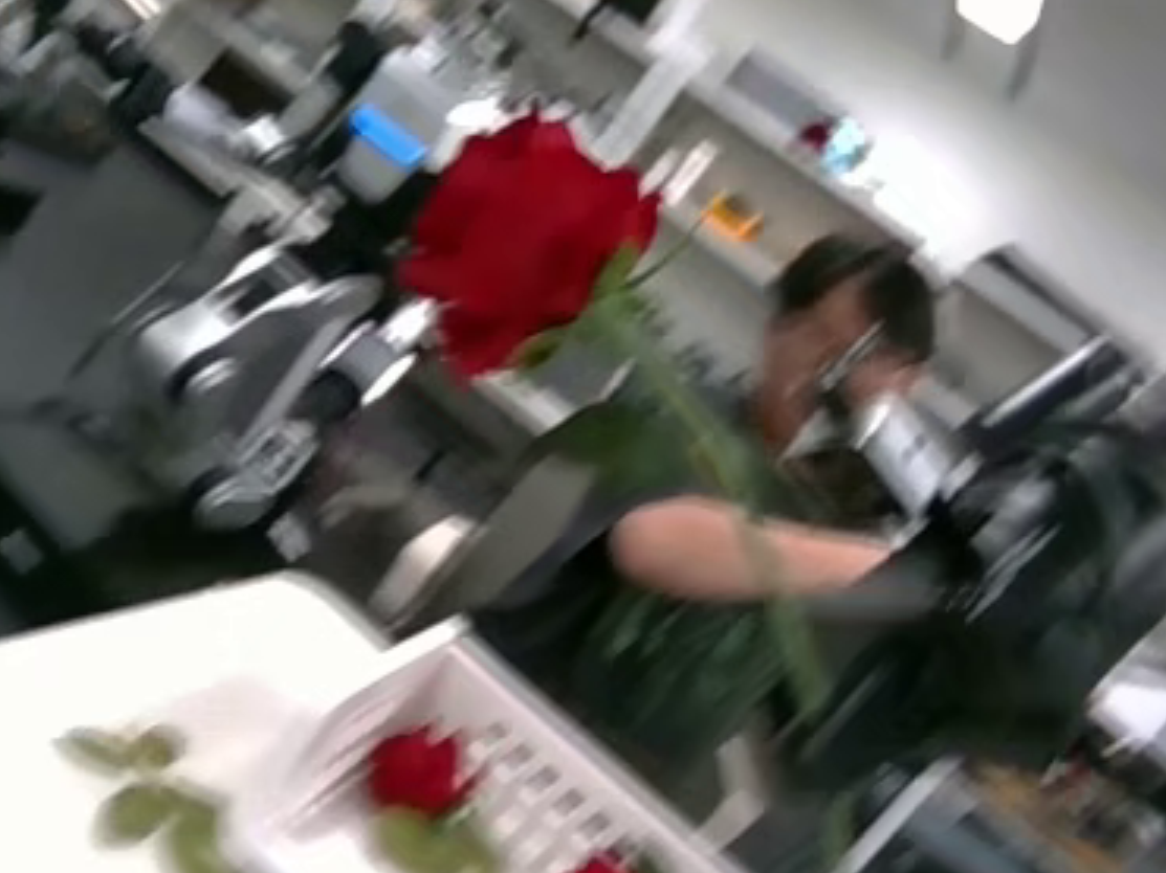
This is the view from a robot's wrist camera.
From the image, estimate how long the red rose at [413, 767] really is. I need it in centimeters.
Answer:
around 7.7 centimeters
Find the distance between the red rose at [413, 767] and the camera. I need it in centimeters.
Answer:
around 84.2 centimeters
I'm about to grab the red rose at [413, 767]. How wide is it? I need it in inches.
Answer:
around 2.1 inches
